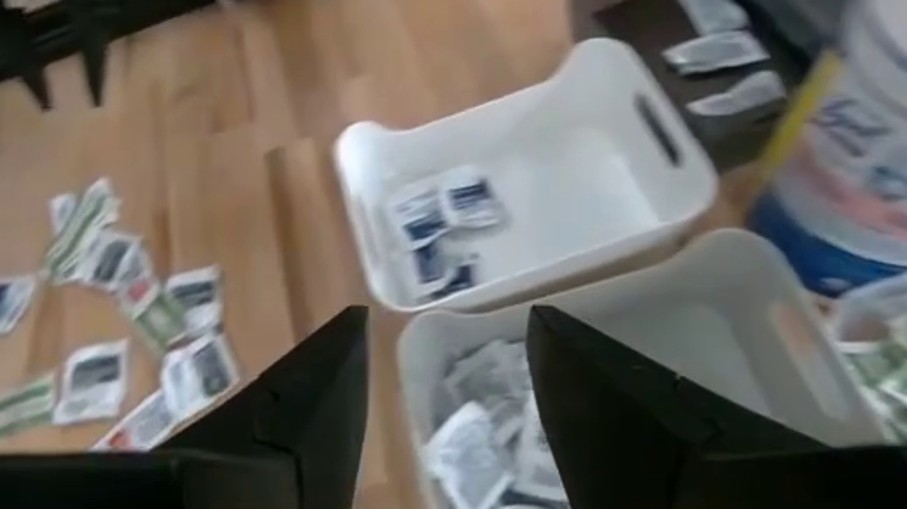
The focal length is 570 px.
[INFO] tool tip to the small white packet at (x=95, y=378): 39 cm
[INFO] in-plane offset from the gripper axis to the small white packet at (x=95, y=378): left: 24 cm and down: 19 cm
